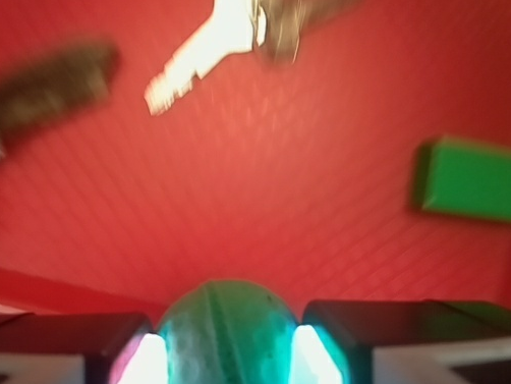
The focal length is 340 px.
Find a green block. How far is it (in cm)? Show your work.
Position in the image: (466, 177)
Edges: (478, 217), (487, 145)
Apparent size = sqrt((487 - 478)^2 + (217 - 145)^2) = 73 px
True size: about 3.2 cm
Depth = focal length * true size / apparent size = 340 * 3.2 / 73 = 14.9 cm
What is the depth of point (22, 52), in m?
0.142
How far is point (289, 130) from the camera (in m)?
0.151
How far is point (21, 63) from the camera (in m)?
0.142
